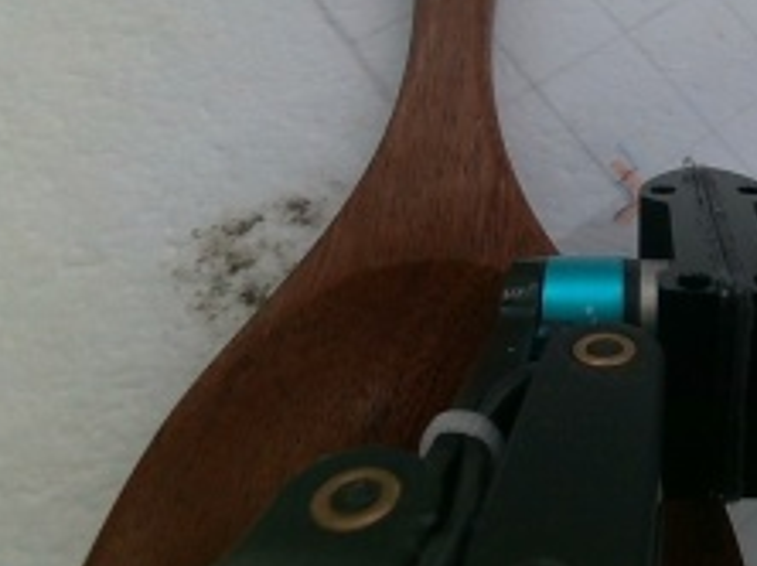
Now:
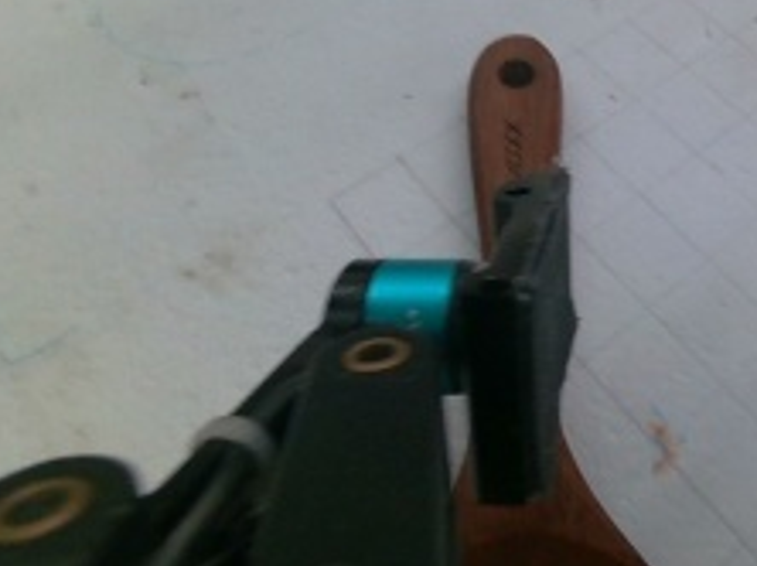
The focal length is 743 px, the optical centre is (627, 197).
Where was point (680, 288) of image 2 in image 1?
[668, 12]
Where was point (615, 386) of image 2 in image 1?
[574, 118]
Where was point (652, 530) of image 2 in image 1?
hidden
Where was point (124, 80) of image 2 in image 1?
out of view
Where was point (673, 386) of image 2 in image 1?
[648, 125]
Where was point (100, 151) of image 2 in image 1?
out of view
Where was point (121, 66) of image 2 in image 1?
out of view
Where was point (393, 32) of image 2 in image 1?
out of view
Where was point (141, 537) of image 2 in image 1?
on the gripper
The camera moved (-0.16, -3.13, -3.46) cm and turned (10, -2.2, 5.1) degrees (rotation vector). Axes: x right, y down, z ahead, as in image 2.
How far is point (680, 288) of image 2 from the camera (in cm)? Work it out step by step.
In image 1: (668, 12)
Lens distortion: small
Corrected for the turn = (668, 12) rotated by (-10, 2.2, -5.1) degrees = (685, 141)
Disparity in y = 141 - 288 = -147 px
Pixels from centre = 141 - 197 = -56 px
Depth = (focal length * move down - pixels from centre * move ahead) / disparity = (743 * (-3.13) - (-56) * (-3.46)) / (-147) = (-2325.59 - 193.76) / (-147) = -2519.35 / (-147) = 17.1 cm
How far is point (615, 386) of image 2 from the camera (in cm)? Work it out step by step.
In image 1: (574, 118)
Lens distortion: small
Corrected for the turn = (574, 118) rotated by (-10, 2.2, -5.1) degrees = (602, 252)
Disparity in y = 252 - 386 = -134 px
Pixels from centre = 252 - 197 = 55 px
Depth = (focal length * move down - pixels from centre * move ahead) / disparity = (743 * (-3.13) - 55 * (-3.46)) / (-134) = (-2325.59 - (-190.3)) / (-134) = -2135.29 / (-134) = 15.9 cm
